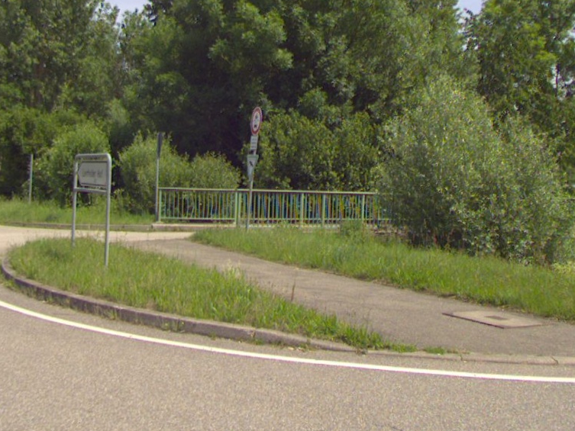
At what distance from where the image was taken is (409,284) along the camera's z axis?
34.4 feet

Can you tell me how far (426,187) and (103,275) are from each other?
8.40 meters

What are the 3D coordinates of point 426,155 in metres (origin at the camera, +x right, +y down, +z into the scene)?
(2.68, -1.14, 15.34)

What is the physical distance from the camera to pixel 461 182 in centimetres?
1481

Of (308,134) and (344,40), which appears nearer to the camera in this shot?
(308,134)

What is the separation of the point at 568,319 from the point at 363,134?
17476 millimetres

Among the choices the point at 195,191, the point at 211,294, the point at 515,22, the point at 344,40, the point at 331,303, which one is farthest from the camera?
the point at 515,22

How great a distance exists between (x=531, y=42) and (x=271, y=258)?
23530 mm

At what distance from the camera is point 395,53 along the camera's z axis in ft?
95.3

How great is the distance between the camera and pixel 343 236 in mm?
14685

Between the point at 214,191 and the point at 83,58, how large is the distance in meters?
31.8

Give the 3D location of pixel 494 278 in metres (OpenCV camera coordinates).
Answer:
(2.52, 0.74, 9.82)

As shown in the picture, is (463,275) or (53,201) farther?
(53,201)

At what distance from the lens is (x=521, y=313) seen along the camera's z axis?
8520mm

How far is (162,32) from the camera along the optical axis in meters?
31.9

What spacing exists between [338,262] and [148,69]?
69.8 ft

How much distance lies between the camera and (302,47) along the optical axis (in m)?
27.9

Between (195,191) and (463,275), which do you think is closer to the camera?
(463,275)

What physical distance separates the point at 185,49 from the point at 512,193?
1979cm

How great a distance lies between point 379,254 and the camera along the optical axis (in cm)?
1199

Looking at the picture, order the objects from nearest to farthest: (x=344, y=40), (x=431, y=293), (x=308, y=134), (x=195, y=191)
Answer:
1. (x=431, y=293)
2. (x=195, y=191)
3. (x=308, y=134)
4. (x=344, y=40)

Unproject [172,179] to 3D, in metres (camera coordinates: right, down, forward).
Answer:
(-3.68, -1.10, 23.80)

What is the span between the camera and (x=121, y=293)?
7847 millimetres
